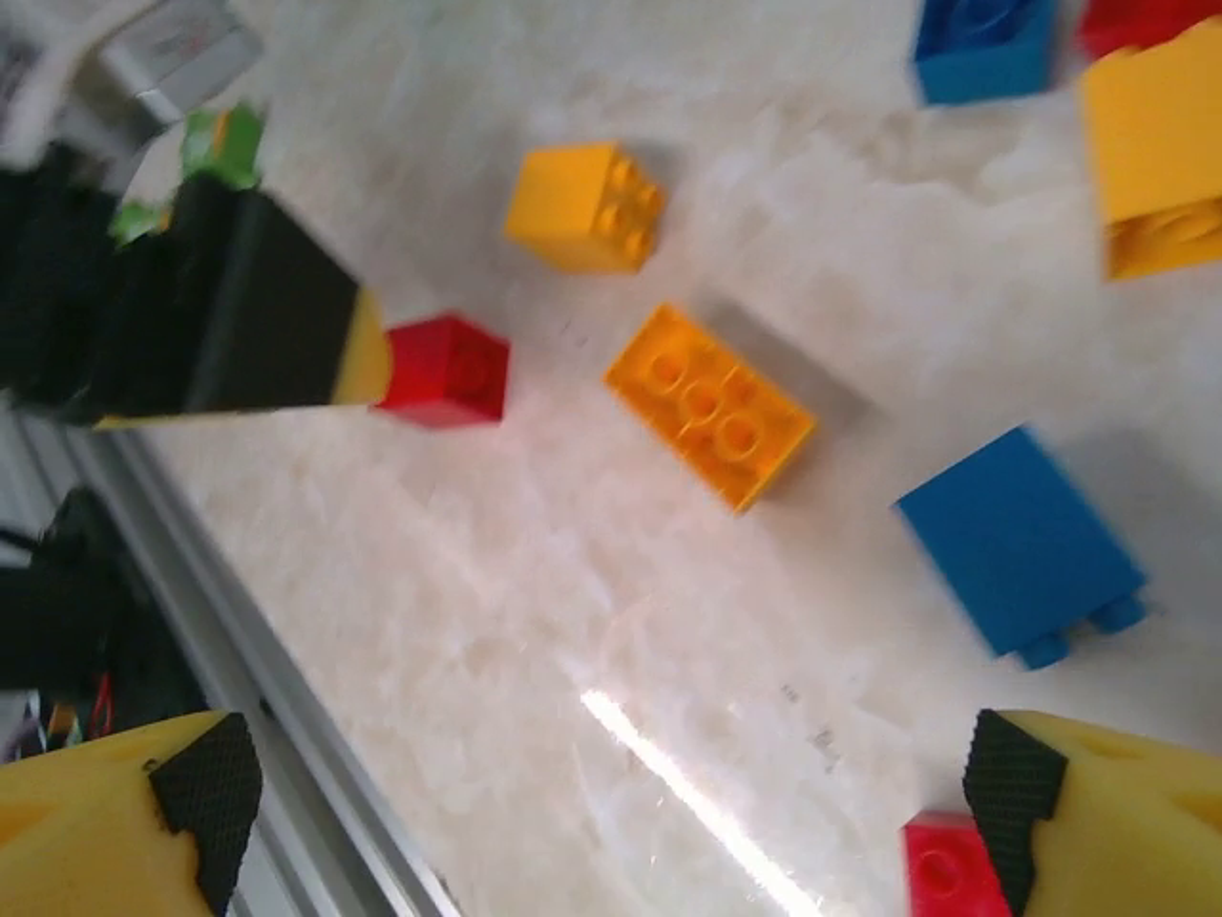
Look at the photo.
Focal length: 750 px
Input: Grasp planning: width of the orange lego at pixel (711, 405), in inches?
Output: 1.2 in
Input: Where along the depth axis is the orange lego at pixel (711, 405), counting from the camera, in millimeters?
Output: 214 mm
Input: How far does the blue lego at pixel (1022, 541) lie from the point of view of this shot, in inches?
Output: 6.0 in
